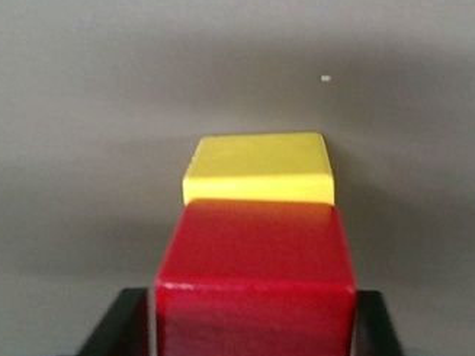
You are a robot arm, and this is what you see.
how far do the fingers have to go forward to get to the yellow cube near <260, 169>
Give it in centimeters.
The yellow cube near <260, 169>: 2.7 cm.
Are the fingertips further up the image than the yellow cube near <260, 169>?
No.
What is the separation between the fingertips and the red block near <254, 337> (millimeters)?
About 31 mm from the red block near <254, 337>.
